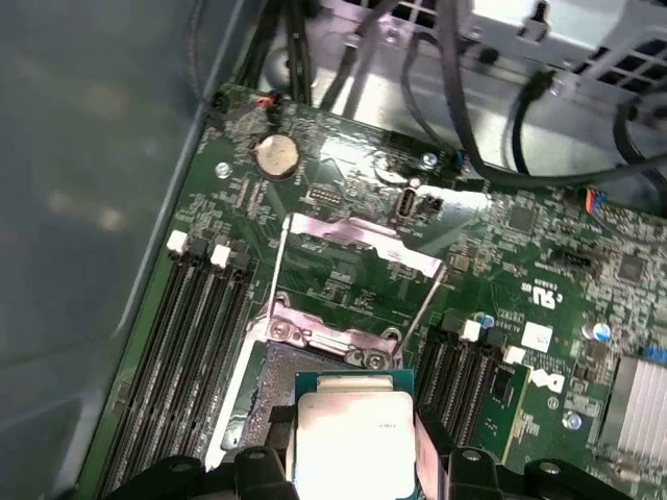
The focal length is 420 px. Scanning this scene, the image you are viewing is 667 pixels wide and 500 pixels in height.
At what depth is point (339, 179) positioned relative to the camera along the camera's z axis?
203mm

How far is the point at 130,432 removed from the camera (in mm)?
190

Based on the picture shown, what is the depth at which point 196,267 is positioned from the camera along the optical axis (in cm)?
18.7

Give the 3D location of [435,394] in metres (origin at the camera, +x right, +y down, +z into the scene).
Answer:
(0.048, 0.065, 0.191)

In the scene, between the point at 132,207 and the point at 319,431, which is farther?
the point at 132,207

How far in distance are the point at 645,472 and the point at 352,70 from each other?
244mm

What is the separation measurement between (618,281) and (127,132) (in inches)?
8.91

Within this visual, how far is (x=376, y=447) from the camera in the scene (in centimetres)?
14.5

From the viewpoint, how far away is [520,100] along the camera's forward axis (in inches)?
8.57

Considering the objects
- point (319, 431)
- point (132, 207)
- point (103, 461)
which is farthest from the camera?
point (103, 461)

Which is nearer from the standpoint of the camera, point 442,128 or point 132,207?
point 132,207

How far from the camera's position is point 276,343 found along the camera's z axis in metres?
0.191

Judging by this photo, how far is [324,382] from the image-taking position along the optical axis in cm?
15.5

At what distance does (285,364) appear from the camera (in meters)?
0.191

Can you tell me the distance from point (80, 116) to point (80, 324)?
0.260 ft

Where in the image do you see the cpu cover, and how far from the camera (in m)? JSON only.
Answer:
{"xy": [345, 231], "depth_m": 0.200}

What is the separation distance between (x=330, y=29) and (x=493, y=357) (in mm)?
190

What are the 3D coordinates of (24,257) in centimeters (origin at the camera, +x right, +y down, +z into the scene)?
(-8.8, 0.1, 11.7)
